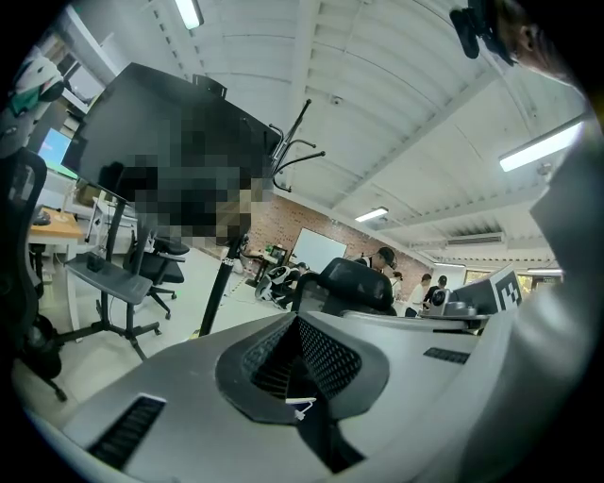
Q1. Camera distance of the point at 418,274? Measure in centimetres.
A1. From where the picture was taken, the point at 418,274 is about 484.0 centimetres away.

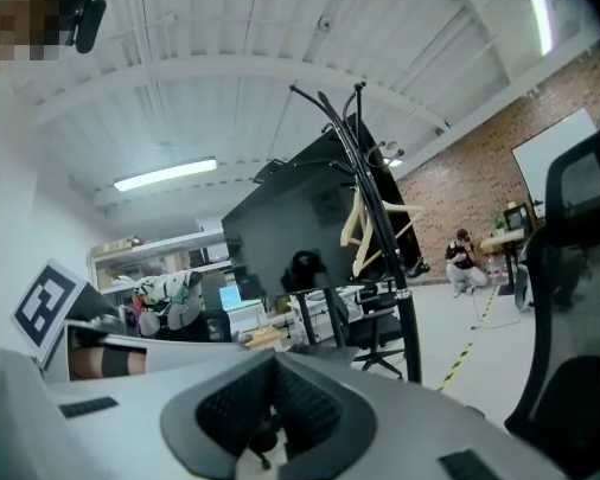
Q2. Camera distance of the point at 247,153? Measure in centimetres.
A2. From where the picture was taken, the point at 247,153 is about 244.9 centimetres away.

